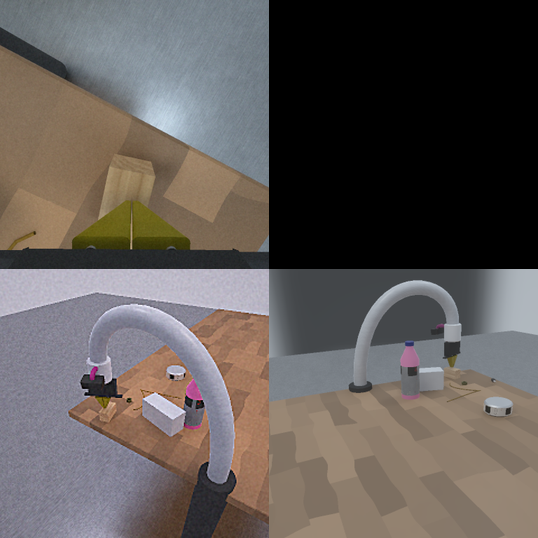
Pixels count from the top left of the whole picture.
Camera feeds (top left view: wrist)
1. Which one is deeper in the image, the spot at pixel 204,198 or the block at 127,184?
spot at pixel 204,198
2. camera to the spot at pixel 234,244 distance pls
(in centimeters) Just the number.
19.0
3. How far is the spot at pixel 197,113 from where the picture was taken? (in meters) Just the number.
0.910
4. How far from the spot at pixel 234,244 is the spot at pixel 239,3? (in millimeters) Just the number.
982
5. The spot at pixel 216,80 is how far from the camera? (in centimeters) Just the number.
88.8
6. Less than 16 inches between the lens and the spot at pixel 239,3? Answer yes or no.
no
